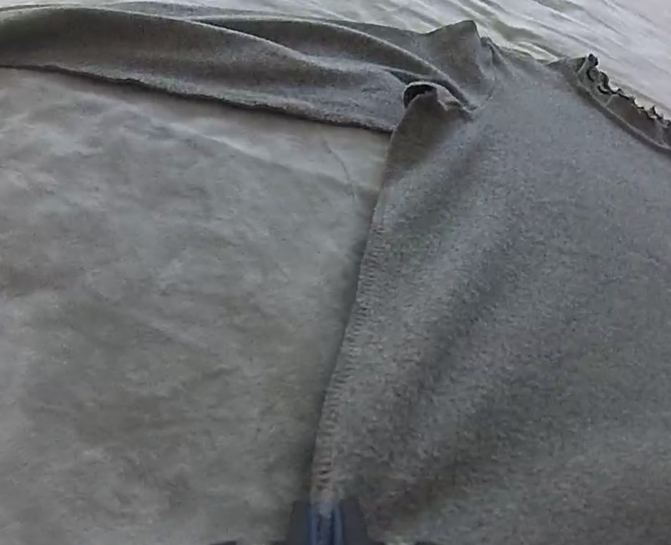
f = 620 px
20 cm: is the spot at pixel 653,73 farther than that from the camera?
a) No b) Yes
b
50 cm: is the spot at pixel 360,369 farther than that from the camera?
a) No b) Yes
a
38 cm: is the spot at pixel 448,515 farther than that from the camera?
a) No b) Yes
a
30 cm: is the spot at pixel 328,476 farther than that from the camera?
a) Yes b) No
b
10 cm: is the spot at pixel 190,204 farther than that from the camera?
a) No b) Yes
b
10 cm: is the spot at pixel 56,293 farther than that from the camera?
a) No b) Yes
b
